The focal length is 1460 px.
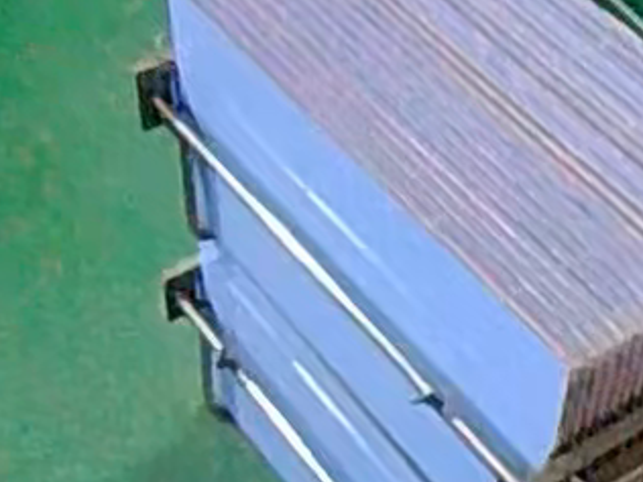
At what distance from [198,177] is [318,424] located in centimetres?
35.9

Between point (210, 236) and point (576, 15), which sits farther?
point (210, 236)

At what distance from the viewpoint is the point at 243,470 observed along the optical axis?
197.8 cm

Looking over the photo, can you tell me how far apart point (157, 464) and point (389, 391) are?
44.7 centimetres

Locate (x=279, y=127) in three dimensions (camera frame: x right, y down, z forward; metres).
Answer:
(-0.042, -0.117, 1.517)

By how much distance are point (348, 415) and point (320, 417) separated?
58 mm

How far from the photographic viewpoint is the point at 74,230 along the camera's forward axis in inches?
97.54

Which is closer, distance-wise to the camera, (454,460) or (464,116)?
(464,116)

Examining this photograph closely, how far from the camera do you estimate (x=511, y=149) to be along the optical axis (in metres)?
1.38

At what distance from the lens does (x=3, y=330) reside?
7.019 ft

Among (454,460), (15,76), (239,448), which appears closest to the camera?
(454,460)

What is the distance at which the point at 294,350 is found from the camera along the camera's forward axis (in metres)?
1.78

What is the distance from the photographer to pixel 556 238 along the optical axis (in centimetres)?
130.7

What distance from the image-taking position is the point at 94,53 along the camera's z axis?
9.152 feet

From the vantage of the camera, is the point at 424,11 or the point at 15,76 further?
the point at 15,76

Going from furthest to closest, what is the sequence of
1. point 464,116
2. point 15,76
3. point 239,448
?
point 15,76, point 239,448, point 464,116

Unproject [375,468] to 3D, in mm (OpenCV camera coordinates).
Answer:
(65, 277, 1766)

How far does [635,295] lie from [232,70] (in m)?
0.50

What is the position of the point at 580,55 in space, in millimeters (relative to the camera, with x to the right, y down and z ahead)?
(262, -188, 1460)

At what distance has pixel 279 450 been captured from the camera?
187.4 centimetres

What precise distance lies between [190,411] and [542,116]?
83.3 cm

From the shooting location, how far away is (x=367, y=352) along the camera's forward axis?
1.70m

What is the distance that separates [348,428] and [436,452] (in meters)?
0.13
